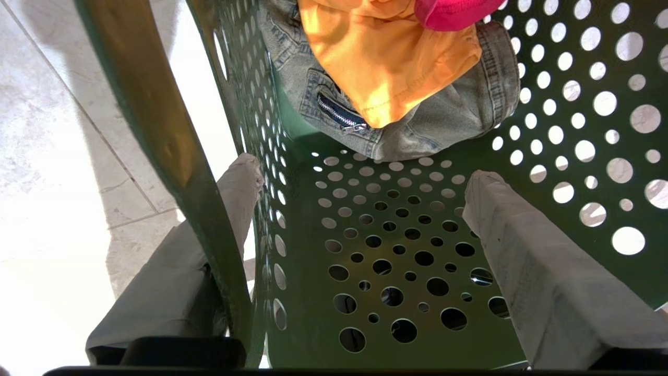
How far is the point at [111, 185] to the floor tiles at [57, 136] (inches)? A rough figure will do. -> Roughly 3 in.
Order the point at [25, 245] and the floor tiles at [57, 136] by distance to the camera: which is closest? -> Going with the floor tiles at [57, 136].
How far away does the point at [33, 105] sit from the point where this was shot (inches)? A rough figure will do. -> About 15 in.
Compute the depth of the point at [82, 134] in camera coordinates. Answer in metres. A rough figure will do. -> 0.40 m or so.
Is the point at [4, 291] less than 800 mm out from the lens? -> yes
